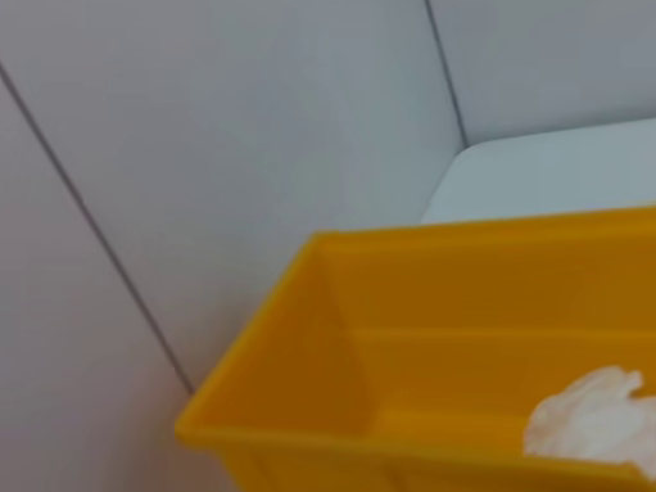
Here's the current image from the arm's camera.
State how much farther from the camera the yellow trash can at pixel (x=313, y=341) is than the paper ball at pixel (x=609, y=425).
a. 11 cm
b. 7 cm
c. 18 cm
b.
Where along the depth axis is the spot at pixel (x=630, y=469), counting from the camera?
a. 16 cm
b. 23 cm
b.
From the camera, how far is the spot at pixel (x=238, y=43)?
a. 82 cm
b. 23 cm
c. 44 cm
c.
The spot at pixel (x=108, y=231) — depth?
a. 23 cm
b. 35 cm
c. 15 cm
b.
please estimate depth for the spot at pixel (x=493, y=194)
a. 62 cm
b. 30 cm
a.
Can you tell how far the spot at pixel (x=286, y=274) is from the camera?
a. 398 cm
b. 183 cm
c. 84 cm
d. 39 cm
d.
